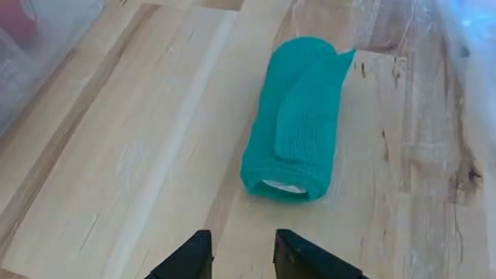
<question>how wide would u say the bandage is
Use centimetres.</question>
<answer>Approximately 4.6 cm.</answer>
